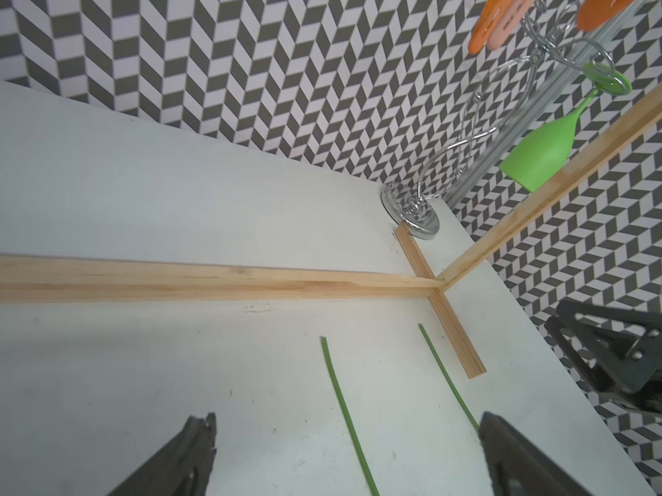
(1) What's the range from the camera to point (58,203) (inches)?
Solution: 10.3 in
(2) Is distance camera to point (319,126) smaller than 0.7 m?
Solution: Yes
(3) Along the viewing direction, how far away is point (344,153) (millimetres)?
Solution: 575 mm
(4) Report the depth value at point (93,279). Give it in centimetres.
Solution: 20.2 cm
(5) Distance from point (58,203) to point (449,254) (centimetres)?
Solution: 60.7 cm
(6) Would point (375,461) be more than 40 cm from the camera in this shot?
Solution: No
